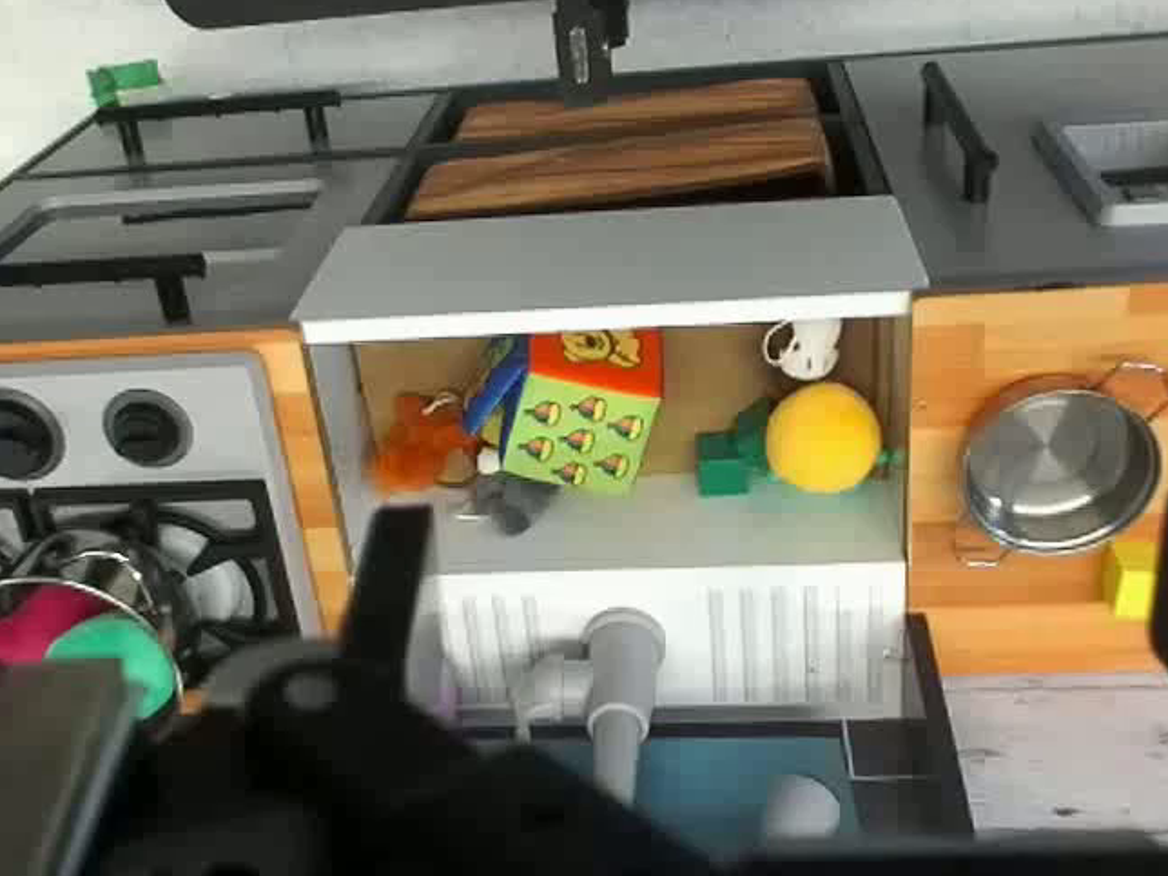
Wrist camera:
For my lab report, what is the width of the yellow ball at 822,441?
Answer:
Measured across, the yellow ball at 822,441 comes to 0.067 meters.
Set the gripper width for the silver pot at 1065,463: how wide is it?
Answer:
A grasp on the silver pot at 1065,463 requires a jaw opening of about 0.106 meters.
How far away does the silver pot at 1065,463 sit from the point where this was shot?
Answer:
From where the picture was taken, the silver pot at 1065,463 is about 0.734 meters away.
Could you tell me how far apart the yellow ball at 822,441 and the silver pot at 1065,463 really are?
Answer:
A straight line from the yellow ball at 822,441 to the silver pot at 1065,463 would be 0.136 meters long.
